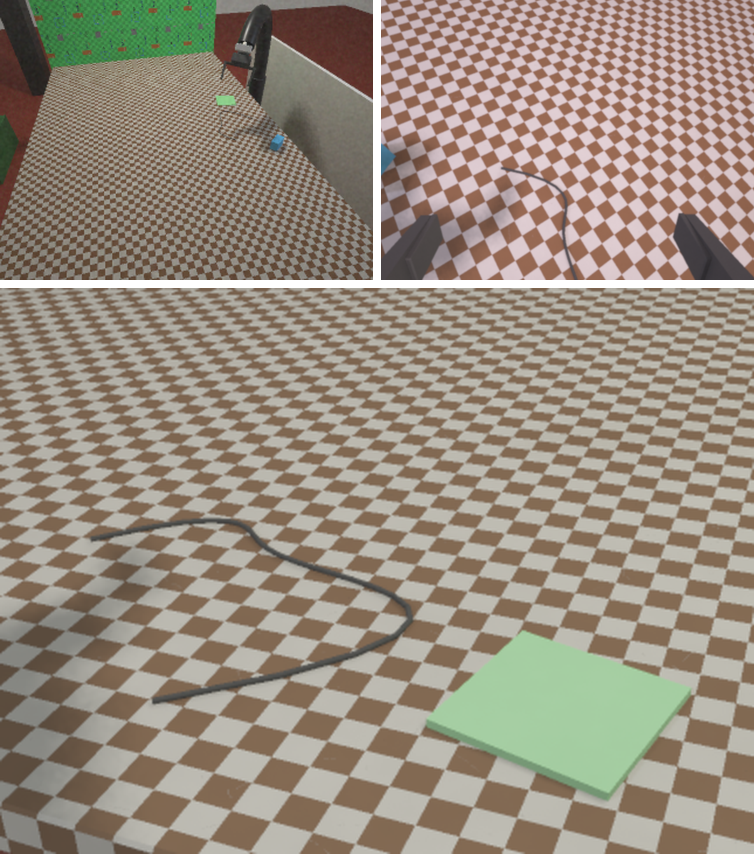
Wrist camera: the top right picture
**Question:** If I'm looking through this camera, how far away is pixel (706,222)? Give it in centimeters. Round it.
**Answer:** About 35 cm.

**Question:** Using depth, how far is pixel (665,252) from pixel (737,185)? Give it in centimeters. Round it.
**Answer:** It comes to 15 cm.

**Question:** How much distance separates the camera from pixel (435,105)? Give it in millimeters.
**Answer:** The camera is 366 mm from pixel (435,105).

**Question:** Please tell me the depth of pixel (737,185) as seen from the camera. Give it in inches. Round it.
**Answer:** Approximately 15 in.

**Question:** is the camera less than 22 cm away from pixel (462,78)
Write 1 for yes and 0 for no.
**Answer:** 0

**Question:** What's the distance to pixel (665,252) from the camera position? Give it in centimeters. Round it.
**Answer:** I'd estimate 33 cm.

